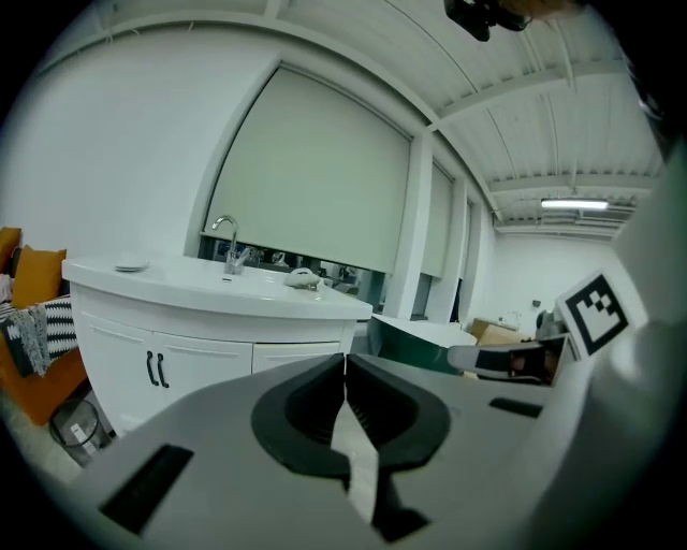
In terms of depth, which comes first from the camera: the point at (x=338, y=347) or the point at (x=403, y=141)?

The point at (x=338, y=347).

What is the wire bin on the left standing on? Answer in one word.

Floor

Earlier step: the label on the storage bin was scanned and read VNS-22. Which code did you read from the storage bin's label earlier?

The label read VNS-22.

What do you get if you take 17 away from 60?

It's 43.

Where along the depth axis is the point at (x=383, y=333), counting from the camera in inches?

34.0 inches.

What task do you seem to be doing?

It isn't clear, but the gripper seems to be near a bathroom-style sink, perhaps to handle something there.

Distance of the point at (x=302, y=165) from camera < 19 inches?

No.

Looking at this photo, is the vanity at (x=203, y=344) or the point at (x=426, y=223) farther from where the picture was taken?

The point at (x=426, y=223).

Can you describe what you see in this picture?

A fisheye view from a gripper shows a bright white room with a sink cabinet, covered windows, an orange seat with cushions on the left and a black-and-white square marker on the right.

